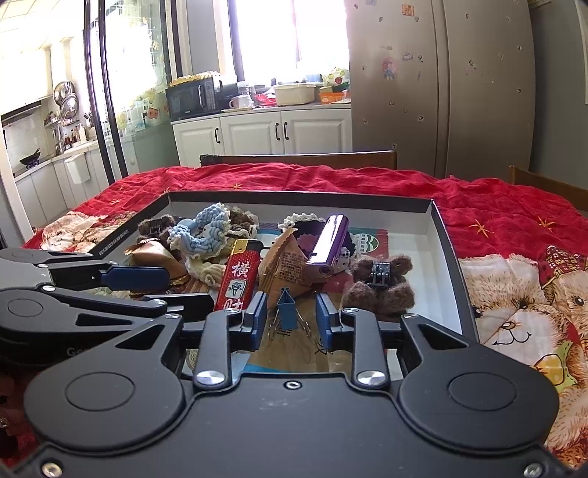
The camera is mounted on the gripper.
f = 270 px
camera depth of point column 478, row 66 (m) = 0.820
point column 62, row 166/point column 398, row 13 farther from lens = point column 62, row 166
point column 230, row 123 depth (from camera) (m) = 1.729
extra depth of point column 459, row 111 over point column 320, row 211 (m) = 0.674
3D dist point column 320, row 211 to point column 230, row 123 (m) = 1.673
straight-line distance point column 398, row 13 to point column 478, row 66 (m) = 0.413
